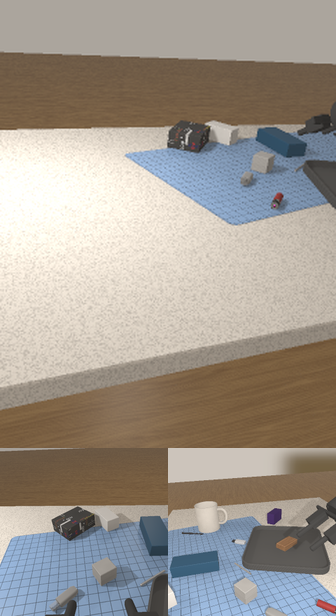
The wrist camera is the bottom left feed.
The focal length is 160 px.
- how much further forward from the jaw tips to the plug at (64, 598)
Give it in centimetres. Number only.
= 11.7
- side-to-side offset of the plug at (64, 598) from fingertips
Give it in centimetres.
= left by 6.2
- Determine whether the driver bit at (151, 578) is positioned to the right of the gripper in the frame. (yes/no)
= yes
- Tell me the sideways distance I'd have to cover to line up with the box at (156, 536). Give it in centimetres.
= right by 13.3
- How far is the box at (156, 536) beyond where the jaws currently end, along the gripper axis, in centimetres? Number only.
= 21.7
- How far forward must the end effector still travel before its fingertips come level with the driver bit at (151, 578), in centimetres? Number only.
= 15.5
